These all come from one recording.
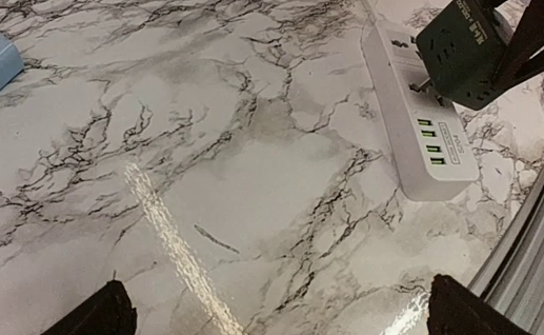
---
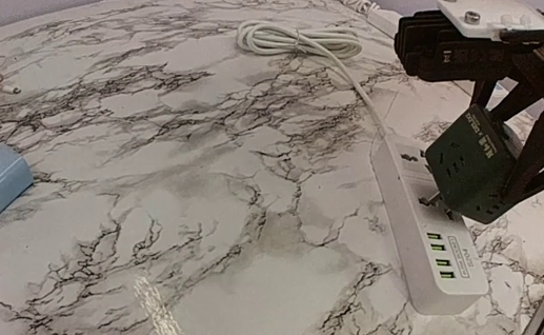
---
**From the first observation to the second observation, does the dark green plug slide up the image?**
No

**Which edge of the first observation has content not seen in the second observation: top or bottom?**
Bottom

